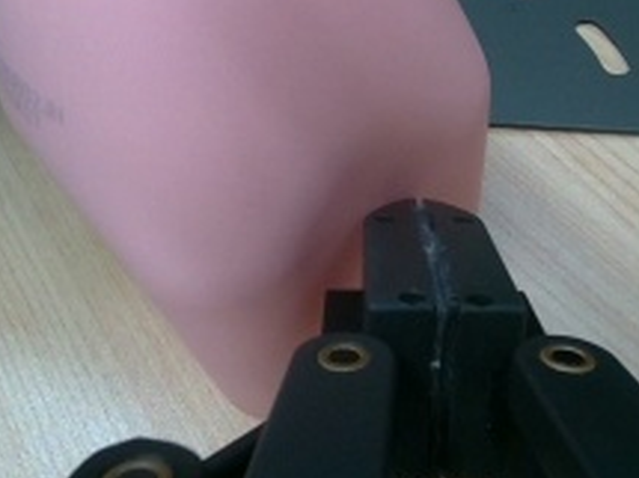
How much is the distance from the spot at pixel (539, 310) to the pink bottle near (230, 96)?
94 millimeters

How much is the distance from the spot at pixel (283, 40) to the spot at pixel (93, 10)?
26 millimeters

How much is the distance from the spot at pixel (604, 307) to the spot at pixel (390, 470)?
107 millimeters

